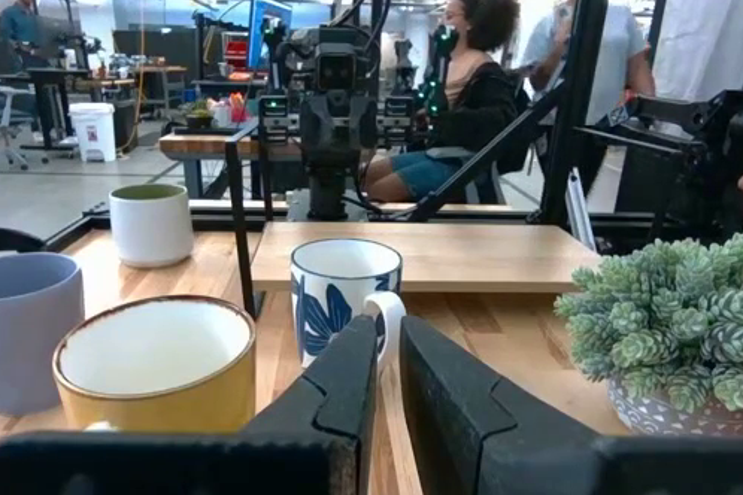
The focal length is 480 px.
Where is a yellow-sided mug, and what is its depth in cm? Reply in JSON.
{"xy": [154, 363], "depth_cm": 25.2}
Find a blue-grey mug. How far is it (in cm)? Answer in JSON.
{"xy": [8, 301], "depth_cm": 31.5}
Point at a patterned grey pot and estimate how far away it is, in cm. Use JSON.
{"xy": [651, 416], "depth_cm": 32.5}
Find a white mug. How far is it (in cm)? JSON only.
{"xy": [325, 292], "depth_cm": 34.2}
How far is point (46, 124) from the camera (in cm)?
527.0
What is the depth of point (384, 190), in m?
2.214
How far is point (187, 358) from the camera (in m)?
0.255
